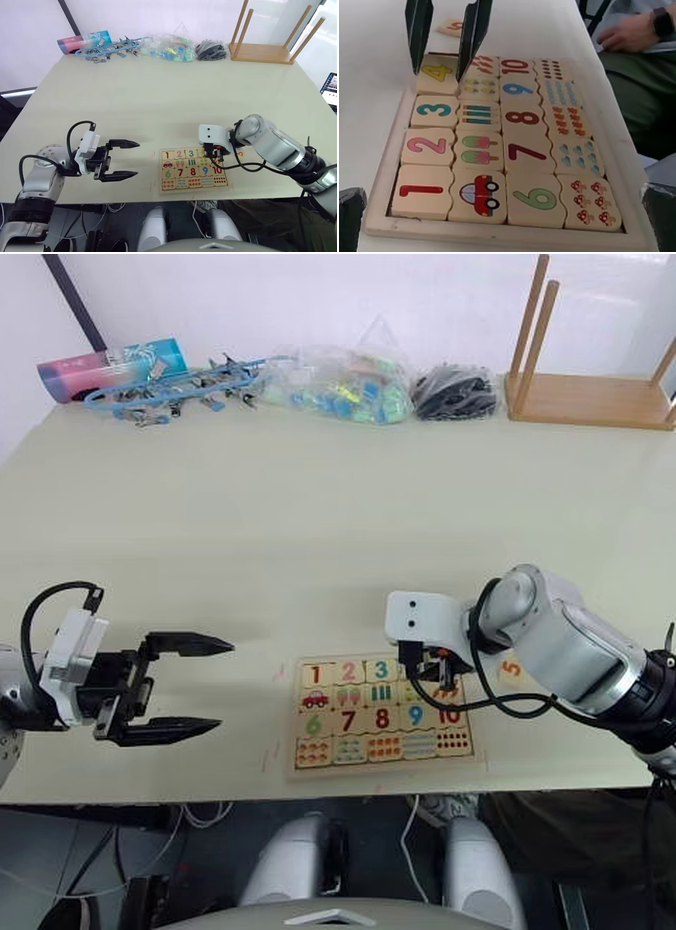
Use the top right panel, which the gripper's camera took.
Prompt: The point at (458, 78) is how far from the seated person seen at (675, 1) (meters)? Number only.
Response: 0.819

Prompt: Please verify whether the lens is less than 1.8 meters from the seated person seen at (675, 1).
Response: Yes

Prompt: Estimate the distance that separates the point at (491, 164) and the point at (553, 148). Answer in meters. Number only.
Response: 0.041

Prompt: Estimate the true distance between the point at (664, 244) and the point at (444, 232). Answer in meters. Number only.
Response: 0.111

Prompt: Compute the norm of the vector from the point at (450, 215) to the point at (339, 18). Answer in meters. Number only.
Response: 0.270

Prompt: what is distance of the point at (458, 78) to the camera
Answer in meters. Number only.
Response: 0.297

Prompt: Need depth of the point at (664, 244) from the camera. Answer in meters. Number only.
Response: 0.095

